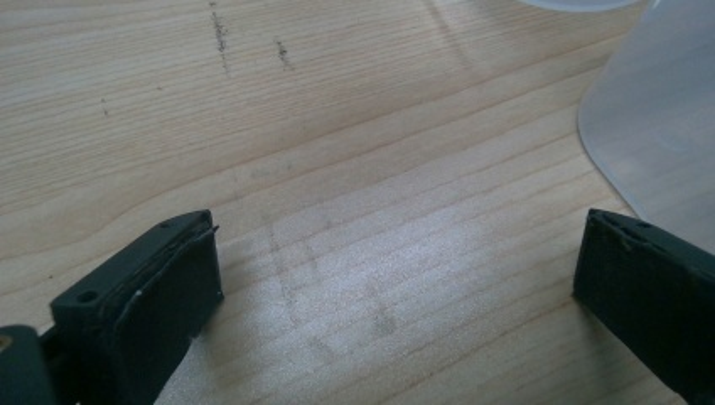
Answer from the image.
Checking: how far is pixel (602, 387) from my camera right now?
A. 1.7 inches
B. 3.6 inches
C. 7.3 inches
Answer: B. 3.6 inches
Pixel (668, 367) and pixel (648, 220): how much farther off is the second one?
A. 1.4 inches
B. 0.7 inches
Answer: A. 1.4 inches
Need the closer of pixel (338, 340) and pixel (483, 78) to the camera.
A. pixel (338, 340)
B. pixel (483, 78)
Answer: A. pixel (338, 340)
Distance of pixel (698, 184) from the lens?
A. 4.2 inches
B. 7.3 inches
C. 2.4 inches
D. 1.4 inches
Answer: A. 4.2 inches
does pixel (651, 269) sit further than 1.4 inches away from the lens
A. No
B. Yes
Answer: B. Yes
